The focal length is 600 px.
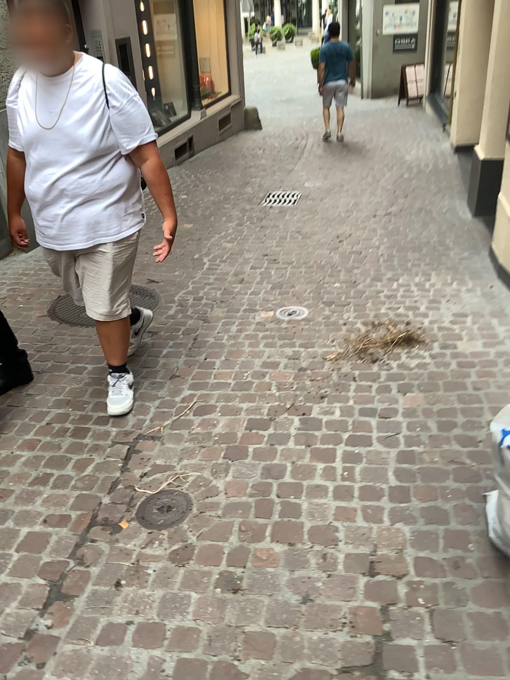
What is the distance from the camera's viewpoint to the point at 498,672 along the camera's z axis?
4.99ft

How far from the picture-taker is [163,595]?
184 centimetres

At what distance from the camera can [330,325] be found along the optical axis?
340 cm

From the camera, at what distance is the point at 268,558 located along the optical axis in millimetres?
1925

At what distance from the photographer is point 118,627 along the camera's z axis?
1760 millimetres

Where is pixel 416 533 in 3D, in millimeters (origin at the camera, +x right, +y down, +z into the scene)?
(522, 625, 1946)

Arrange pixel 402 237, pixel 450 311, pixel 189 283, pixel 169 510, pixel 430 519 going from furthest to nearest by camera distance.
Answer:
pixel 402 237, pixel 189 283, pixel 450 311, pixel 169 510, pixel 430 519

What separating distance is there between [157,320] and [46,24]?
188 centimetres

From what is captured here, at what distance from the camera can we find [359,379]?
112 inches

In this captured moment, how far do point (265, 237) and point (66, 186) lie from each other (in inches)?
108

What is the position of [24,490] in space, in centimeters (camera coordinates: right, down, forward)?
(-90, 59, 233)

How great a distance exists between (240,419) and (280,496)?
542 millimetres

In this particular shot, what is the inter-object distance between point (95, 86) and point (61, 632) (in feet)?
6.25

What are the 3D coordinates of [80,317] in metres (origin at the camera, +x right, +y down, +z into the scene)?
(-1.10, -0.14, 3.81)

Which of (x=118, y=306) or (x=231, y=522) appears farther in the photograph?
(x=118, y=306)

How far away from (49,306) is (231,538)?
250cm

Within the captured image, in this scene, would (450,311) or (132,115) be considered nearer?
(132,115)

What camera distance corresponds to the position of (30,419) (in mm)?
2778

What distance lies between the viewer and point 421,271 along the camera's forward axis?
4016 mm

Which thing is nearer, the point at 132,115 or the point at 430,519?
the point at 430,519

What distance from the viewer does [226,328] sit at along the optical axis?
3.52 m

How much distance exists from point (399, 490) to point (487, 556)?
376 mm

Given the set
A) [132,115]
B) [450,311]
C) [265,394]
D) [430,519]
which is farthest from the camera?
[450,311]
